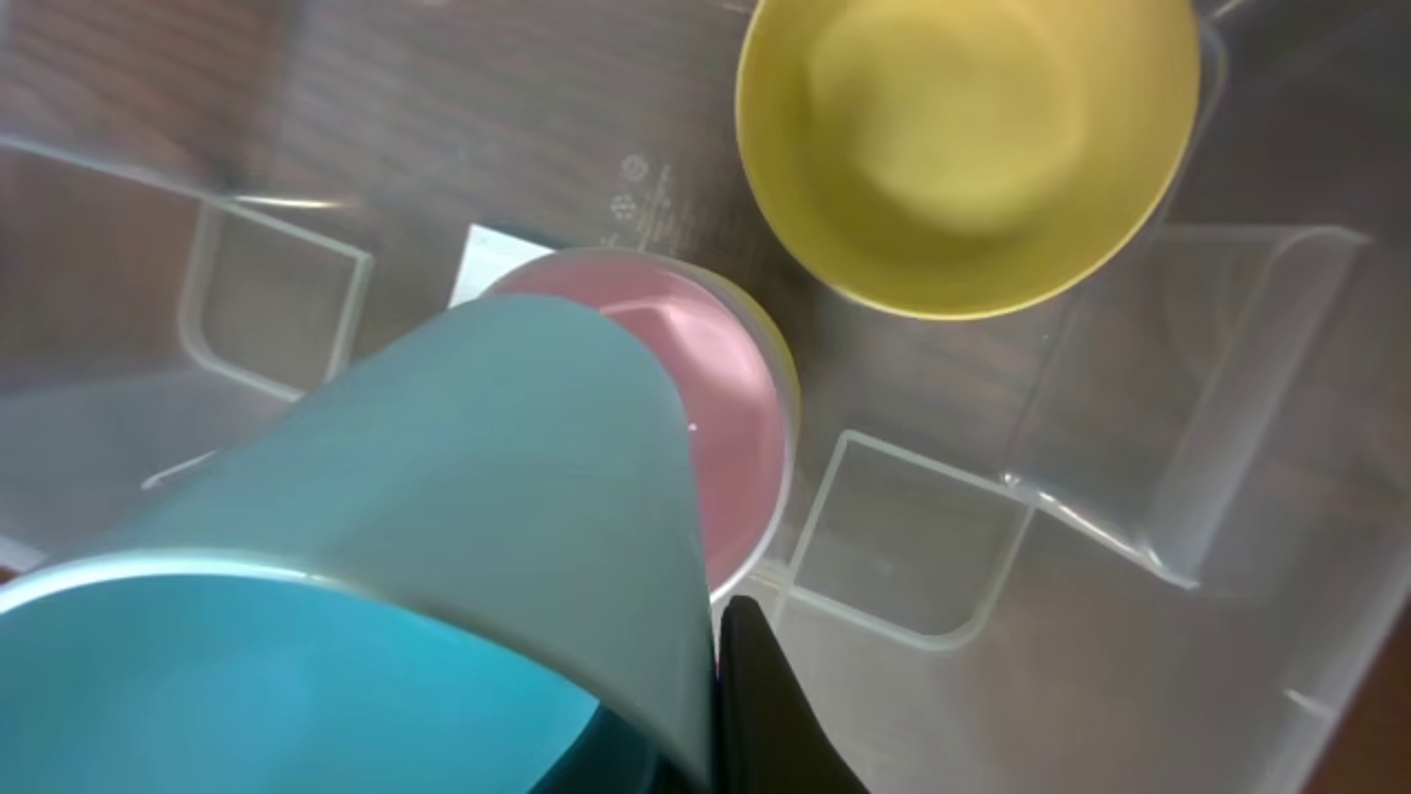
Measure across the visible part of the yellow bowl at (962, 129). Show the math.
Real span: about 11.5 cm
Opposite edges: (744, 159), (1180, 159)
Span in pixels = 1180 - 744 = 436 px
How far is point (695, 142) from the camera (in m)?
0.27
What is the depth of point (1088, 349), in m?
0.26
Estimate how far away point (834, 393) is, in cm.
27.5
